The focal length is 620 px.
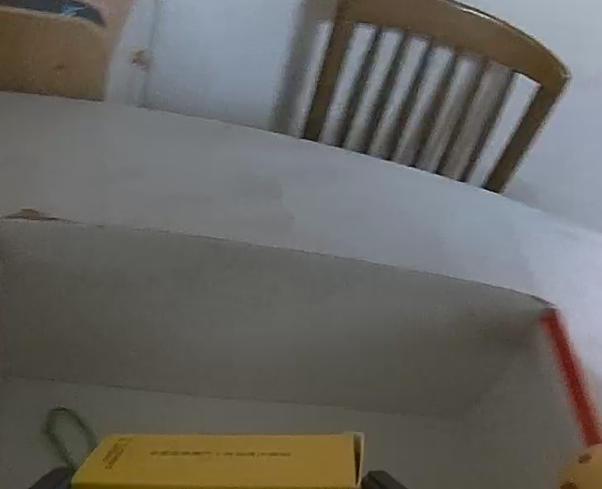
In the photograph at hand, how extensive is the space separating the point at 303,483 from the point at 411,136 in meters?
1.114

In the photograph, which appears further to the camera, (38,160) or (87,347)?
(38,160)

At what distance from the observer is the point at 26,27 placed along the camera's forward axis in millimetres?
466

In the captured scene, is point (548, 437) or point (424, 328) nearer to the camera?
point (548, 437)

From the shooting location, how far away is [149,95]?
3.851 ft

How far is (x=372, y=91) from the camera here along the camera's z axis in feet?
3.653

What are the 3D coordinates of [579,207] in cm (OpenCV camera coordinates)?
(68.9, -11.1, 142.7)

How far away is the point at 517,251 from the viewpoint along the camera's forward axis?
529 mm

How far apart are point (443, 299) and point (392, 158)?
3.058 ft

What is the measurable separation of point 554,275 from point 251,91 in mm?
810

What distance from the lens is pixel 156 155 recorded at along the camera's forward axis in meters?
0.475

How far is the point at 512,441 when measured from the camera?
11.99 inches

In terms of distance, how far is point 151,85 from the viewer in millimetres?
1159

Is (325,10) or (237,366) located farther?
(325,10)

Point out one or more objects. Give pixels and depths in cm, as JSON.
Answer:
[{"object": "red-edged box", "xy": [263, 311], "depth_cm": 28.8}, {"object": "counter", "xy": [404, 203], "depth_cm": 52.3}]

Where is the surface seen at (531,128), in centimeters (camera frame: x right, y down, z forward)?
(43.1, -22.6, 109.5)

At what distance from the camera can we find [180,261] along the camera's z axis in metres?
0.262

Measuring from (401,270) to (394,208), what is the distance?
237 millimetres
